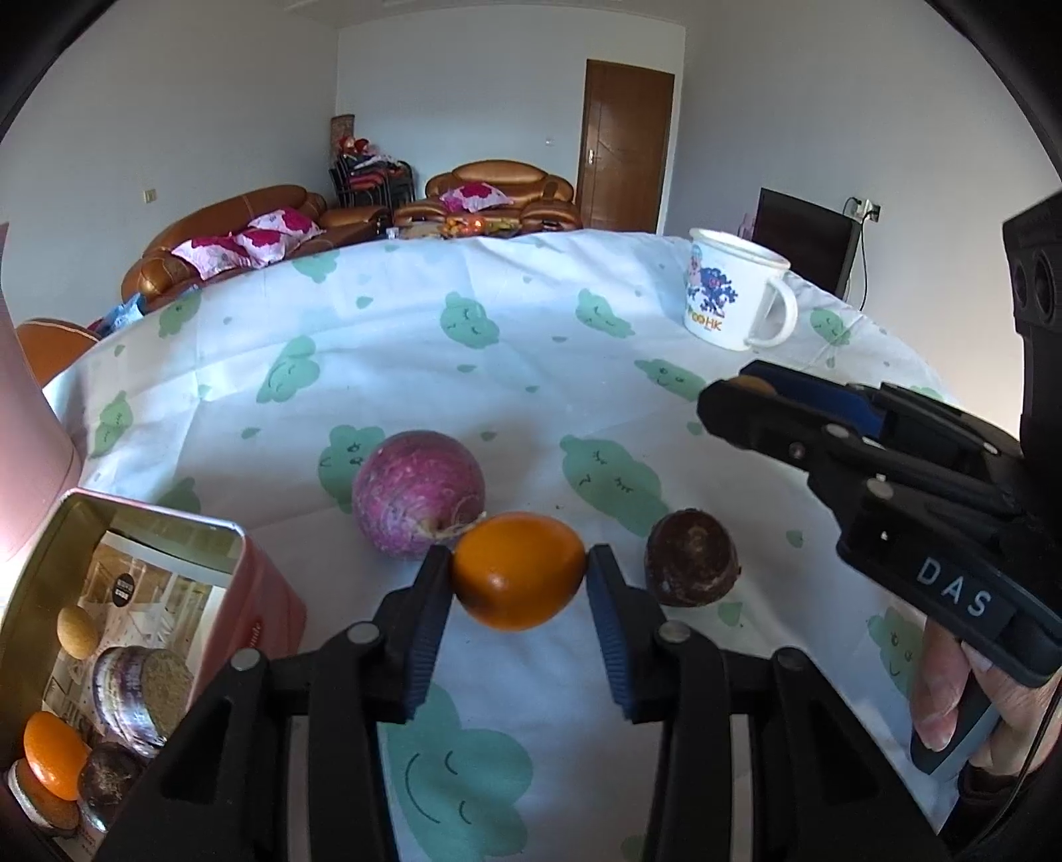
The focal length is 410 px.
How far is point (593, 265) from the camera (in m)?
0.36
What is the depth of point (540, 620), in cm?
10.7
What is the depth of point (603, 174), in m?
3.31
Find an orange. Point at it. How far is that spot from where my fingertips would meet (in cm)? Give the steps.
Where the fingertips would meet: at (519, 559), depth ≈ 13.1 cm
Orange: at (518, 563), depth ≈ 10.5 cm
Ahead = object depth − fingertip depth = 10.5 − 13.1 = -2.6 cm
Right of the fingertips ≈ 0.0 cm
Down from the fingertips ≈ -0.6 cm
Straight-line distance = √(ahead² + right² + down²) = √((-2.6)² + 0.0² + (-0.6)²) = 2.7 cm
